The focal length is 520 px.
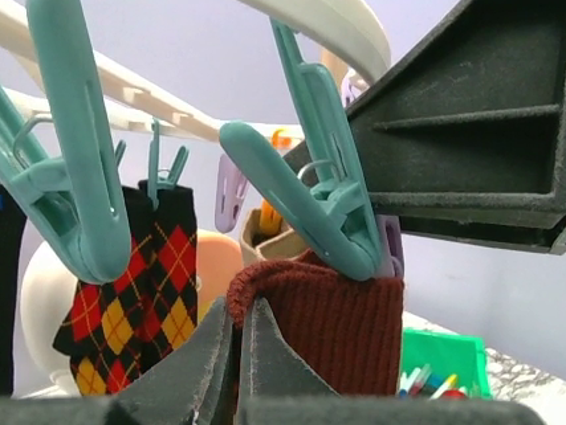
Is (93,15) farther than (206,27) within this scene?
No

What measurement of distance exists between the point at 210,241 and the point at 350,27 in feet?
1.48

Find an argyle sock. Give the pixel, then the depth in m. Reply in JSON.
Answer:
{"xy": [137, 297], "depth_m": 0.432}

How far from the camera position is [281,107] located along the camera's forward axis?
88.9 centimetres

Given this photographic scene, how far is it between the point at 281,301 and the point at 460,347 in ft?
2.02

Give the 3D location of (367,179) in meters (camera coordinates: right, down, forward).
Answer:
(0.024, -0.009, 0.150)

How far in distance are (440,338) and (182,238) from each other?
16.89 inches

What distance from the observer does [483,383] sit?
0.60m

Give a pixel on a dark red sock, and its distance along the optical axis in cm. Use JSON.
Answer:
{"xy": [329, 317], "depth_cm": 14.5}

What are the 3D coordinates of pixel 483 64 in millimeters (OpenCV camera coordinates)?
(53, -39, 140)

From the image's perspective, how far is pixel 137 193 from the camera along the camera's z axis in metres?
0.41

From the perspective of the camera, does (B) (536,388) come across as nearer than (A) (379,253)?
No

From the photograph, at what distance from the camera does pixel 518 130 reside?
13.1 cm

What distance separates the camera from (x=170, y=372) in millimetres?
87

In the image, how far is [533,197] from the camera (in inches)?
4.73

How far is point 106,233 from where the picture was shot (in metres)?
0.11

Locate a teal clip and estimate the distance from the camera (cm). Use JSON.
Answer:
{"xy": [322, 204], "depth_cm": 13.9}

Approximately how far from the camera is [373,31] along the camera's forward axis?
0.14m

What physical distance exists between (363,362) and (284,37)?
91 millimetres
